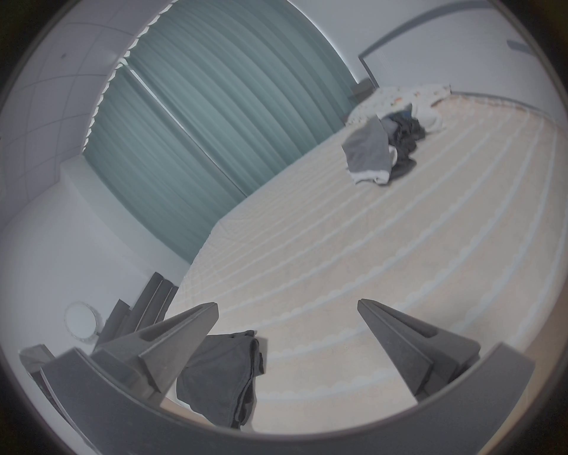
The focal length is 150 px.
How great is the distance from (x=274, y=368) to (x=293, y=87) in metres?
1.84

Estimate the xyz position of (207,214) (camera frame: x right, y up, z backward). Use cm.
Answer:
(-98.6, 17.1, -186.4)

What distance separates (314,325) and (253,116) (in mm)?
1669

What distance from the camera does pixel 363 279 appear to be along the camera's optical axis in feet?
0.81

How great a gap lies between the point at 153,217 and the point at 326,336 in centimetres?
256.0

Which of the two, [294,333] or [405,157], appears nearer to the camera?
[294,333]

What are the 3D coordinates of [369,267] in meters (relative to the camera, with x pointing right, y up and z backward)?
(0.158, -0.073, -0.254)

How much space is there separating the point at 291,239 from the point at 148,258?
7.954 ft

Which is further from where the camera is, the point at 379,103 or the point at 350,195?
the point at 379,103

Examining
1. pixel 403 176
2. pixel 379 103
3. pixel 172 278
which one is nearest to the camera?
pixel 403 176

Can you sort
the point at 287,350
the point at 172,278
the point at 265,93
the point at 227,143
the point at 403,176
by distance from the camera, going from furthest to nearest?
the point at 172,278 > the point at 227,143 > the point at 265,93 > the point at 403,176 > the point at 287,350

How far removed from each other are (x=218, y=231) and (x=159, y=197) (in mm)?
1256

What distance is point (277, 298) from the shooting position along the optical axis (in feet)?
1.13

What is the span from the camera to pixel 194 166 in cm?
150.8

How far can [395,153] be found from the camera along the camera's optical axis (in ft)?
1.07

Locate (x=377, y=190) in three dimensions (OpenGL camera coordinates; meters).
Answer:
(0.255, 0.100, -0.373)

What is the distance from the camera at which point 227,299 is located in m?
0.46

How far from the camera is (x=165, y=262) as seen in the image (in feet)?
6.52

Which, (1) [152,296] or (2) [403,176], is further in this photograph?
(1) [152,296]

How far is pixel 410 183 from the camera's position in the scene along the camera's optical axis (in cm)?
30.6

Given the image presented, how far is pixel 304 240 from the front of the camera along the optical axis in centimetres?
43.1

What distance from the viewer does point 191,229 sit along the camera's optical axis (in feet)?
6.50

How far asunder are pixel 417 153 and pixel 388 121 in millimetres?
140
